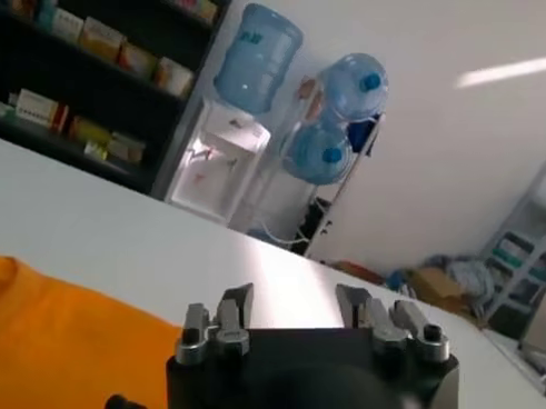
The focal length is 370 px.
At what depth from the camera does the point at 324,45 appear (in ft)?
5.79

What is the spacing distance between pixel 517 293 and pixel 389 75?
1.67m

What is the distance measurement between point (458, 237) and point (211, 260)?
7.473 feet

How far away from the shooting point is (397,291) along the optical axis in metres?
2.09

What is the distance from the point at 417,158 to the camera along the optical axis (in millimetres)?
2090

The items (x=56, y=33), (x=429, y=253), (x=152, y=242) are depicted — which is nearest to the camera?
(x=152, y=242)

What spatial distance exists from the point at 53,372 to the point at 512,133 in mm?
2524

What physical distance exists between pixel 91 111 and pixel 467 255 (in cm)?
239.9

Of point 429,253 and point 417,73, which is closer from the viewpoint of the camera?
point 417,73

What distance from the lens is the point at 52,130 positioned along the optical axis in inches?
61.90

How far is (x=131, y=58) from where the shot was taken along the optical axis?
5.114 feet

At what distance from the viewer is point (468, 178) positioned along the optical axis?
2.20m

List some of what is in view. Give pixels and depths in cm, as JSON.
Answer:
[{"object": "shirt", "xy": [25, 335], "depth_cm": 23.7}]

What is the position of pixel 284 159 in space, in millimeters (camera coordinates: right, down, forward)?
(51, -203, 1652)

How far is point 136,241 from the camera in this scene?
0.45 m

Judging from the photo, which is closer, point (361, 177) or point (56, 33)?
point (56, 33)

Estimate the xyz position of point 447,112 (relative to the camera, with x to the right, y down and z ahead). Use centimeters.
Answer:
(97.7, -51.3, 201.4)

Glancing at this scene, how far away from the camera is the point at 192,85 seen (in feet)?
4.97
